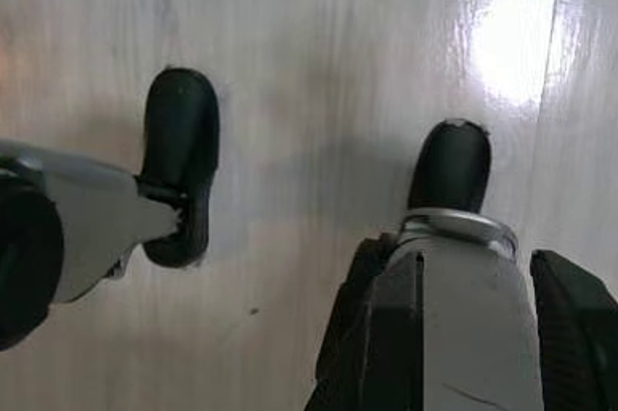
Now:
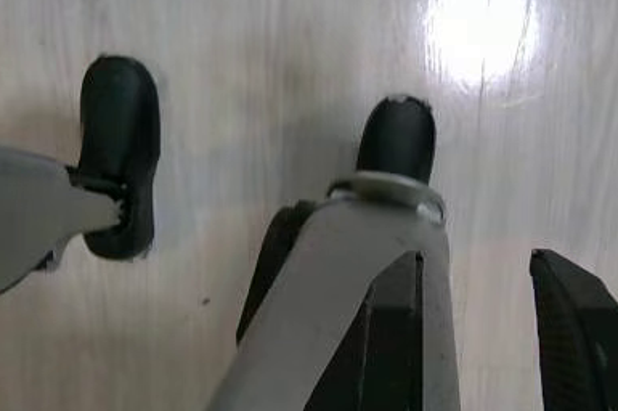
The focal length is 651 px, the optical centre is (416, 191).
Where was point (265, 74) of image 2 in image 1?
[326, 92]
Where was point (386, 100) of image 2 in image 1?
[443, 123]
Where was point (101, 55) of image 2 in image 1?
[168, 66]
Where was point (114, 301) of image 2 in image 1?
[166, 306]
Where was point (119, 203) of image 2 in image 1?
[178, 211]
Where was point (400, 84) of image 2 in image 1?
[458, 108]
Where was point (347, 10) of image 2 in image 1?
[410, 33]
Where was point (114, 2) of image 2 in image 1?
[185, 16]
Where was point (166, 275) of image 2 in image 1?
[217, 284]
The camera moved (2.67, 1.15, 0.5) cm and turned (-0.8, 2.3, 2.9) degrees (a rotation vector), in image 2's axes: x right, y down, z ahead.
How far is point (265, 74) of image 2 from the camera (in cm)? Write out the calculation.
Match in image 1: (326, 92)
Lens distortion: small
Corrected for the turn = (326, 92) rotated by (0.8, -2.3, -2.9) degrees = (294, 87)
Shift in x = 294 − 265 = 29 px
Pixels from centre = 294 − 416 = -122 px
Depth = (focal length × move right − pixels from centre × move ahead) ÷ shift = (651 × 2.67 − (-122) × 0.5) ÷ 29 = (1738.17 − (-61)) ÷ 29 = 1799.17 ÷ 29 = 62.0 cm
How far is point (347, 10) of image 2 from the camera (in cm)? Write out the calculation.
Match in image 1: (410, 33)
Lens distortion: small
Corrected for the turn = (410, 33) rotated by (0.8, -2.3, -2.9) degrees = (376, 24)
Shift in x = 376 − 347 = 29 px
Pixels from centre = 376 − 416 = -40 px
Depth = (focal length × move right − pixels from centre × move ahead) ÷ shift = (651 × 2.67 − (-40) × 0.5) ÷ 29 = (1738.17 − (-20)) ÷ 29 = 1758.17 ÷ 29 = 60.6 cm
